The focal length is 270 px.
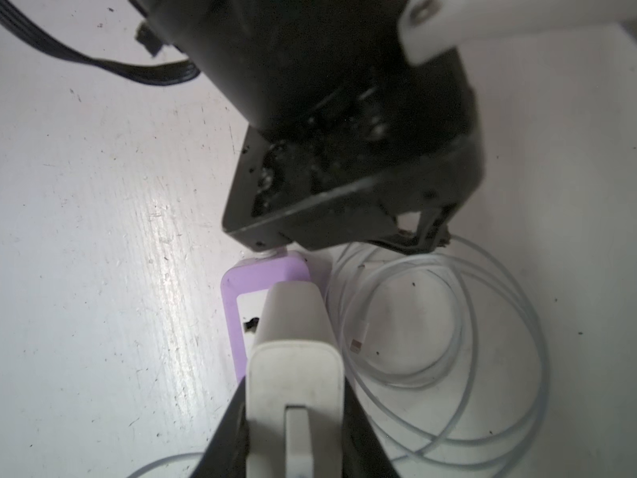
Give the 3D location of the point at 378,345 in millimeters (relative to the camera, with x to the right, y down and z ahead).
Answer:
(37, 65, 180)

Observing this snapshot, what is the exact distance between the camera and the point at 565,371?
19.4 centimetres

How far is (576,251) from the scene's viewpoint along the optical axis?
192mm

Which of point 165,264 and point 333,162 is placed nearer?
point 333,162

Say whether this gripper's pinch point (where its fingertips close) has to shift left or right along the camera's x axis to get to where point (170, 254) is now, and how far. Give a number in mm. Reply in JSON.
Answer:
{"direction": "left", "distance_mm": 85}

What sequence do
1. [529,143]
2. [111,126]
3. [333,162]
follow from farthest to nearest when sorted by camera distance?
[529,143]
[111,126]
[333,162]

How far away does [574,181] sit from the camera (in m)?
0.190

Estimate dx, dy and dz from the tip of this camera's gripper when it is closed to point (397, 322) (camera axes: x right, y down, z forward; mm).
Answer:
(60, 1, 86)

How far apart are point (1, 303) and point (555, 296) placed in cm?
36.0

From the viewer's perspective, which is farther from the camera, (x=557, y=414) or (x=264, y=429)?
(x=557, y=414)

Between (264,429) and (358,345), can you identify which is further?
(358,345)

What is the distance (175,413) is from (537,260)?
25.4cm

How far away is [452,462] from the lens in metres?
0.188

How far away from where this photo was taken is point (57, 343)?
0.518ft

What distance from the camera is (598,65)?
0.620ft

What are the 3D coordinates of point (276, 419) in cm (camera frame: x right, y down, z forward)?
(-1.1, 4.5, 7.1)

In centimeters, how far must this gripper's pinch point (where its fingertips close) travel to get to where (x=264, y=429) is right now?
2.5

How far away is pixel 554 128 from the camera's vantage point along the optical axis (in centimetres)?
18.7

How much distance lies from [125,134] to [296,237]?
0.157 meters

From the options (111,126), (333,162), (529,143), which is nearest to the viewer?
(333,162)

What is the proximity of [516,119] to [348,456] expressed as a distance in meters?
0.207

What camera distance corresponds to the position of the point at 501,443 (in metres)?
0.191

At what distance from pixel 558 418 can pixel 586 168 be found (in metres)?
0.155

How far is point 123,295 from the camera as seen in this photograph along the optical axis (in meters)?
0.161

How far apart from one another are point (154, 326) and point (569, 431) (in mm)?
281

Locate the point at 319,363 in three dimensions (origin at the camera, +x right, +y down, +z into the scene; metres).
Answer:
(0.000, 0.030, 0.071)

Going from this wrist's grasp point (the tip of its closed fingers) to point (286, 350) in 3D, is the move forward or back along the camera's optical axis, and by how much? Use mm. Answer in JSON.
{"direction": "back", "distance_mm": 25}
